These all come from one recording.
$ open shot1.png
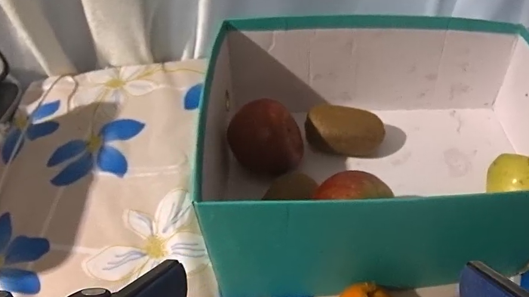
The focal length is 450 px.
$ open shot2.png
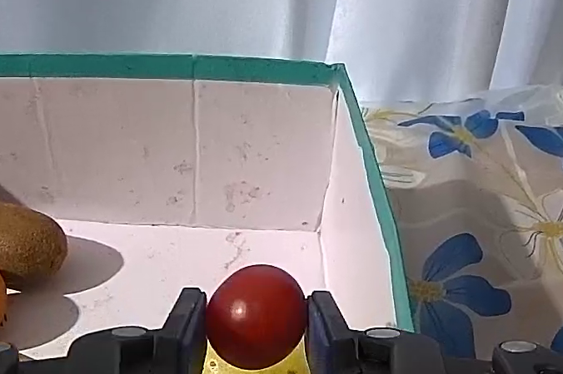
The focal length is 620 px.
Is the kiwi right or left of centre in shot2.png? left
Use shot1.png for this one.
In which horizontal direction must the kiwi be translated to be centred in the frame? left
